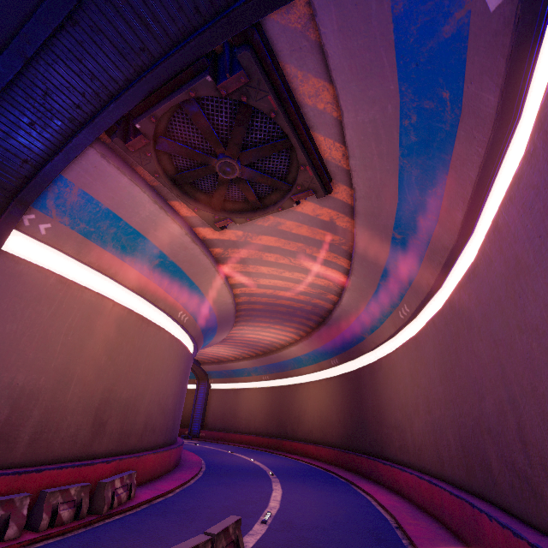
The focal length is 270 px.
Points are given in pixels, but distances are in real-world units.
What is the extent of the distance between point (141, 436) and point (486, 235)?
17.1 metres

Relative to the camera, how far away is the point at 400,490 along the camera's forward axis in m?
14.7

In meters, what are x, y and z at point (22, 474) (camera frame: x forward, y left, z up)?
(8.44, 7.74, -6.18)

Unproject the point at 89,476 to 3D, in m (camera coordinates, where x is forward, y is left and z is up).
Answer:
(10.42, 7.02, -7.70)

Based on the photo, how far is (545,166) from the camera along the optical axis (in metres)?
4.44

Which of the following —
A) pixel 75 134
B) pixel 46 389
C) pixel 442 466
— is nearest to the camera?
pixel 75 134

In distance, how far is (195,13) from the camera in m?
6.46

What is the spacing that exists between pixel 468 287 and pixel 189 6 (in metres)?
10.7

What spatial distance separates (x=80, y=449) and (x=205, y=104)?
44.2 feet

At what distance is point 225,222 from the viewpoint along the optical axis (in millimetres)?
12188

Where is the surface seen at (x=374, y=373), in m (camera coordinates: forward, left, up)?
(20.81, -7.64, -7.58)

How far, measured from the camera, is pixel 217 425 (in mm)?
44531

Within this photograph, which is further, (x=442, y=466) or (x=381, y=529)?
(x=442, y=466)

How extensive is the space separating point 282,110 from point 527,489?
1129cm

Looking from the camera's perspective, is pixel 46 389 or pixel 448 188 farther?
pixel 46 389

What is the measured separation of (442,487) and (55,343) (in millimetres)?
15562

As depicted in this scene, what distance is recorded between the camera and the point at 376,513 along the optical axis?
11.8 metres

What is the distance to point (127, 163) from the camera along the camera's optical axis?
34.4 feet

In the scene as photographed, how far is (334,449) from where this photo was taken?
81.0 feet

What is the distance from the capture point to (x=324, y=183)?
10344 millimetres

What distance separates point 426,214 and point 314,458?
27.5 meters

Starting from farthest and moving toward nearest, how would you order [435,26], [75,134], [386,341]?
[386,341] > [75,134] > [435,26]

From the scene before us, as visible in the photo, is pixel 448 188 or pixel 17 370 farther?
pixel 17 370
